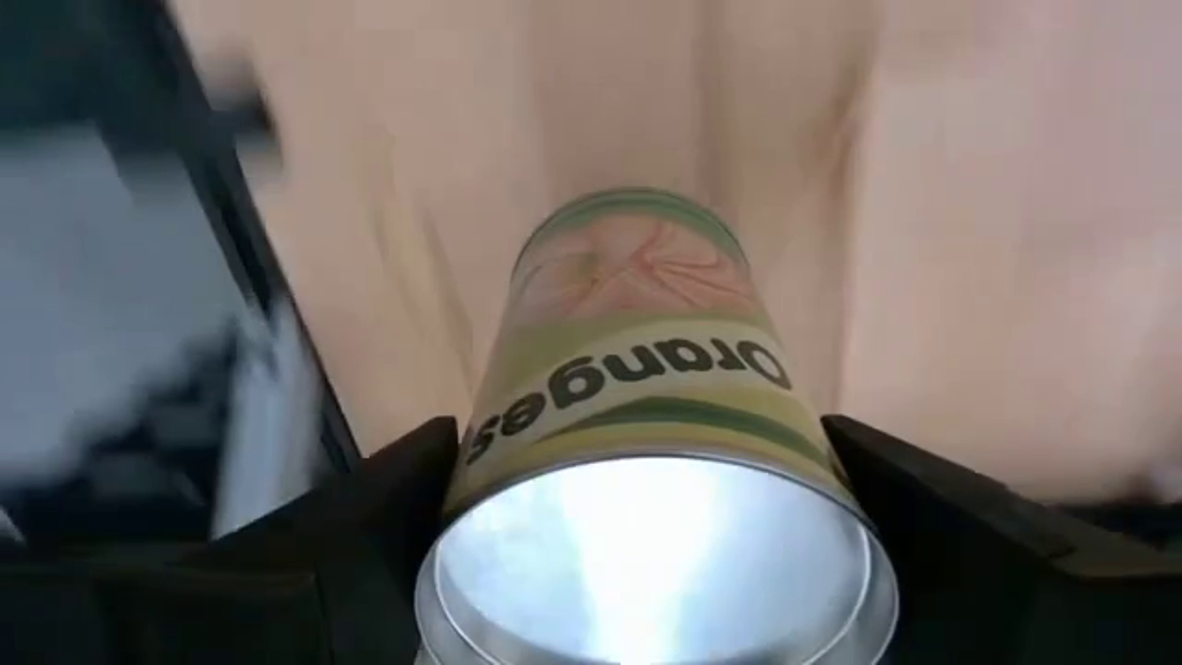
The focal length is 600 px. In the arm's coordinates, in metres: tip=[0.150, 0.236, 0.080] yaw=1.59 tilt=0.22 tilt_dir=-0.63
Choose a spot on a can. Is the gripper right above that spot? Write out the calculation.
Can: pixel (658, 538)
Spot straight below the gripper: (644, 439)
Gap right in the image: about 0.004 m
Gap up in the image: about -0.009 m
Image right, in the arm's axes = (cos(yaw), sin(yaw)) = (cos(1.59), sin(1.59)) = (-0.019, 1.000)
Image up, in the arm's axes = (-sin(yaw), cos(yaw)) = (-1.000, -0.019)
Move = gap right * image right + gap up * image up = 0.004 * (-0.019, 1.000) + (-0.009) * (-1.000, -0.019) = (0.009, 0.004) m
Target = tip + move = (0.150, 0.236) + (0.009, 0.004) = (0.159, 0.240) m
Length of the move = sqrt(0.009^2 + 0.004^2) = 0.010 m
Lined up (within 0.02 m)? 0.010 < 0.02, so yes
